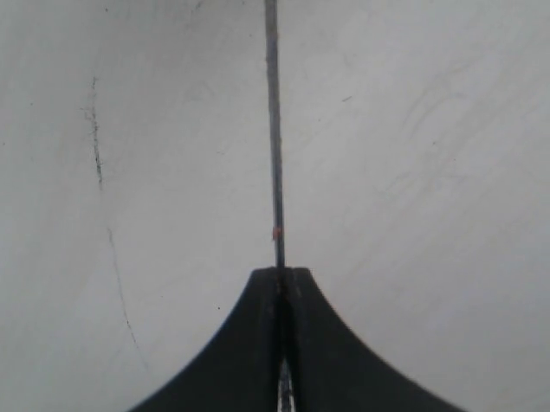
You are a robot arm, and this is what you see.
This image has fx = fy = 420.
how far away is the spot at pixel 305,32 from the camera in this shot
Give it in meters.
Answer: ~0.192m.
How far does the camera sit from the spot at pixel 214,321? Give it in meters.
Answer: ~0.272m.
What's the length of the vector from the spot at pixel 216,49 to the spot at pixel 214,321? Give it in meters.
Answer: ~0.163m.
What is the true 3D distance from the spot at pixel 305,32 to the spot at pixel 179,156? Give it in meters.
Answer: ~0.094m.
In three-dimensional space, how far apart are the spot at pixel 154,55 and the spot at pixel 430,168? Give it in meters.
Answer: ~0.147m.
